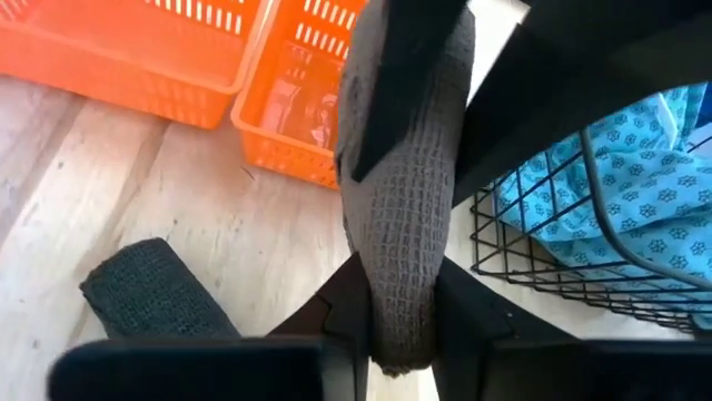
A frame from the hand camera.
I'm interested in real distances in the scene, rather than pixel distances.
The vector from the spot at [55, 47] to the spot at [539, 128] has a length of 23.0cm.
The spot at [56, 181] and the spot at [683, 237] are 38.9cm apart.
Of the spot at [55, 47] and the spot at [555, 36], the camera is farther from the spot at [55, 47].
